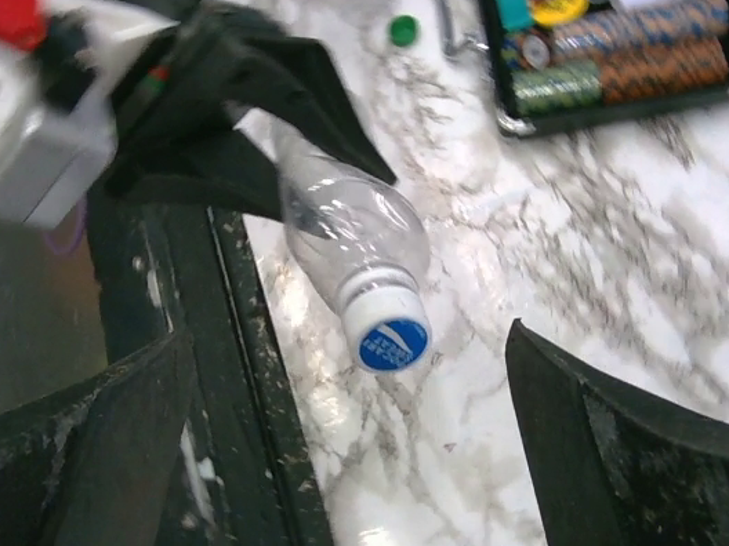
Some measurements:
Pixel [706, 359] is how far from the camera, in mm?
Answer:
397 mm
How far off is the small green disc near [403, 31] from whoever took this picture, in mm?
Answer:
533 mm
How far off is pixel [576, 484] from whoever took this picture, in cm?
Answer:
10 cm
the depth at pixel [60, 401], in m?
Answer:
0.10 m
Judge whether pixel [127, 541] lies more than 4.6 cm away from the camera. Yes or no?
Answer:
Yes
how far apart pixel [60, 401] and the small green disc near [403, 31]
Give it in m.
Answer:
0.52 m
